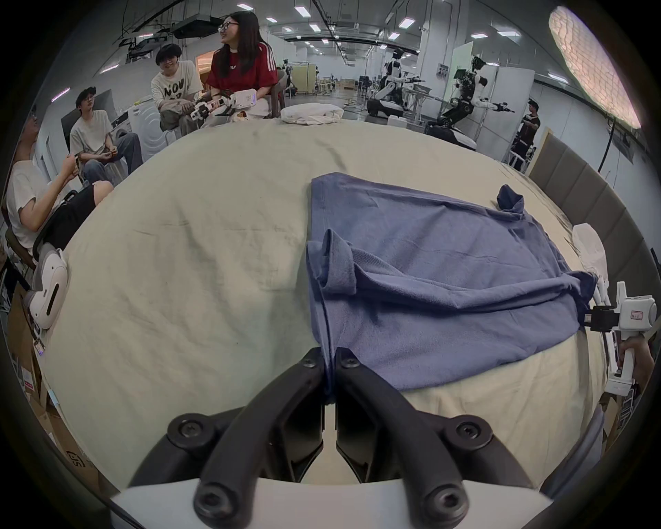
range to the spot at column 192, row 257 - 8.1 in.
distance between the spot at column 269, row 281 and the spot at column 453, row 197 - 14.8 in.
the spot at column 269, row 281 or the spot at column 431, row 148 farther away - The spot at column 431, row 148.
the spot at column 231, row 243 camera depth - 8.8 in.
